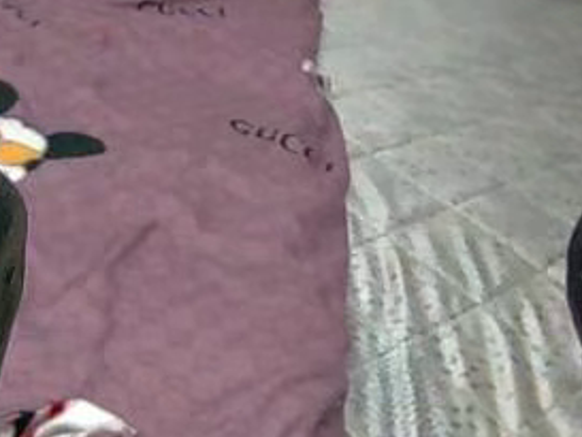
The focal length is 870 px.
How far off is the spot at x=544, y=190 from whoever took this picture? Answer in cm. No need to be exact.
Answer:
85 centimeters
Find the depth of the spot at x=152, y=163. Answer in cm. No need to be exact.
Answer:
67 centimeters
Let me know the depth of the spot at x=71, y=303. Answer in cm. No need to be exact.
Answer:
53 centimeters
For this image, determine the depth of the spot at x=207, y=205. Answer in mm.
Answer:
642 millimeters
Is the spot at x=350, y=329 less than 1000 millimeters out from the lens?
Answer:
yes
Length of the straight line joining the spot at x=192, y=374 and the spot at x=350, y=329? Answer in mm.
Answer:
148 millimeters
